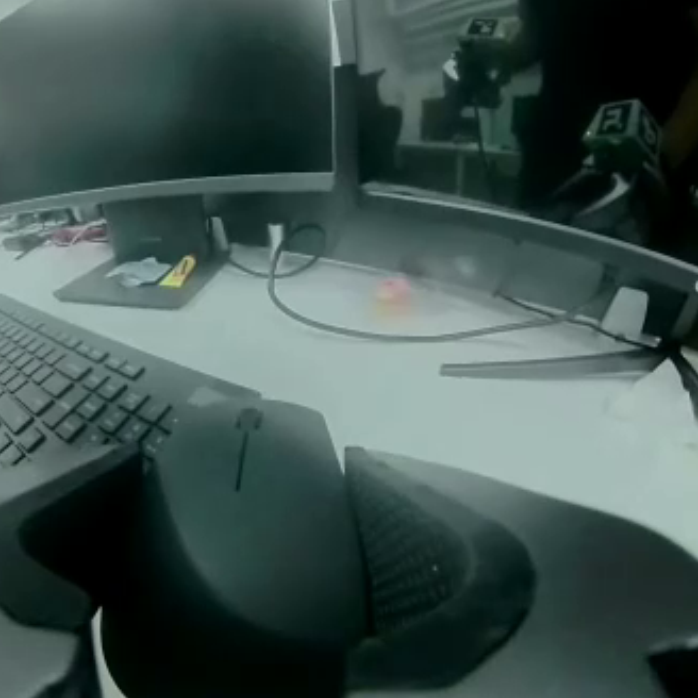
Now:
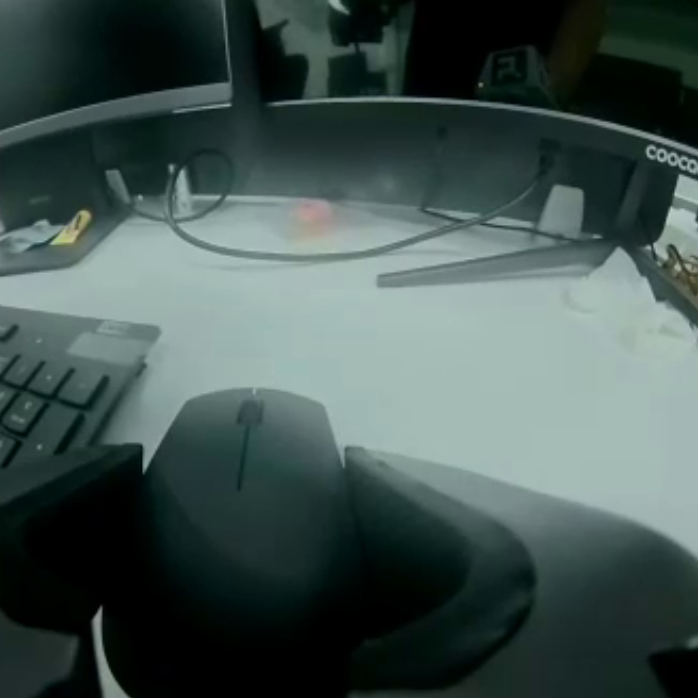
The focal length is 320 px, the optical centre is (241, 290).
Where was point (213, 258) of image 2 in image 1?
[302, 328]
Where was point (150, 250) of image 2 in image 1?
[247, 308]
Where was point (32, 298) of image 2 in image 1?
[148, 341]
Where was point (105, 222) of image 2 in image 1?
[207, 267]
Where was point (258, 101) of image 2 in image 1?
[355, 183]
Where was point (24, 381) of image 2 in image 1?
[155, 419]
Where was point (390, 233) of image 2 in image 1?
[461, 319]
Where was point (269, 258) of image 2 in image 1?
[350, 333]
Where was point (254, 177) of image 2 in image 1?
[344, 244]
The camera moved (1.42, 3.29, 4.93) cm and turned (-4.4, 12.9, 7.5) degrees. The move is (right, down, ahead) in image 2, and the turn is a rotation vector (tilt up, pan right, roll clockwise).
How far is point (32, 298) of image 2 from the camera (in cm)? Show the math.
Same point in image 1: (148, 341)
Lens distortion: too large to triangulate
Estimated depth ≈ 24.6 cm
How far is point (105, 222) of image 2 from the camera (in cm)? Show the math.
Same point in image 1: (207, 267)
Lens distortion: too large to triangulate
Estimated depth ≈ 37.3 cm
